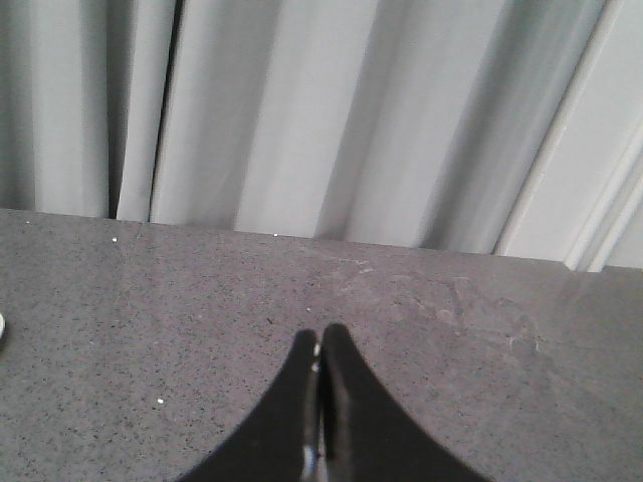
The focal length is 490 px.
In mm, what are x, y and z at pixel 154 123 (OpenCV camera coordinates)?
(-204, -132, 617)

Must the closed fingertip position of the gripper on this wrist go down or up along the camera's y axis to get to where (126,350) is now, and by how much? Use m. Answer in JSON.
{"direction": "down", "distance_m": 0.086}

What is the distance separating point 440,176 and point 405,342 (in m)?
0.28

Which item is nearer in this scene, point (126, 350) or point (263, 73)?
point (126, 350)

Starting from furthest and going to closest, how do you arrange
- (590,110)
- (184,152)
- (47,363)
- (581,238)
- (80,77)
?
(581,238), (590,110), (184,152), (80,77), (47,363)

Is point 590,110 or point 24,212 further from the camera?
point 590,110

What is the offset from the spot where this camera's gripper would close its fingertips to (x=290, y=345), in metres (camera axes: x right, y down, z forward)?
(-0.033, 0.094, 0.418)

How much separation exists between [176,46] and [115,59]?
0.08m

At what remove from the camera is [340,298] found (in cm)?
62.4

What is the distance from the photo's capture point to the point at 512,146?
73.9cm

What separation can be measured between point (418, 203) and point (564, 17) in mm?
309

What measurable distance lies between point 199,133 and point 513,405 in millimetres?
488

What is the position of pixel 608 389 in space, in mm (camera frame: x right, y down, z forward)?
(338, 186, 581)

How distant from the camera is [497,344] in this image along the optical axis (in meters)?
0.61

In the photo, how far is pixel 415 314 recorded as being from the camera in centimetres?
62.7

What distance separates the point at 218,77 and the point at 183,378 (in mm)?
359

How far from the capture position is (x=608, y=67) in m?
0.67

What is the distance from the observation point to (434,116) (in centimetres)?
69.7

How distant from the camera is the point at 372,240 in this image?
0.80m

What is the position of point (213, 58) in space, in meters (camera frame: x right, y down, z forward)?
(-0.126, -0.205, 0.597)

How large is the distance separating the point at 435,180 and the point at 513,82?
0.555ft

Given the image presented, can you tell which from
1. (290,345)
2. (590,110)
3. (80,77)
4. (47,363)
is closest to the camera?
(47,363)

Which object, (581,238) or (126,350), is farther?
(581,238)

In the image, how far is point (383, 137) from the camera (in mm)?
718

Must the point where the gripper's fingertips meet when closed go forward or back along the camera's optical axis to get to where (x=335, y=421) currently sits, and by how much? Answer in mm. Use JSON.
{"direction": "back", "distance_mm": 36}

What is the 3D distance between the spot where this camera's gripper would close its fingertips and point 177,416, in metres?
0.36

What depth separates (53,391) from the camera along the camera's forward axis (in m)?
0.43
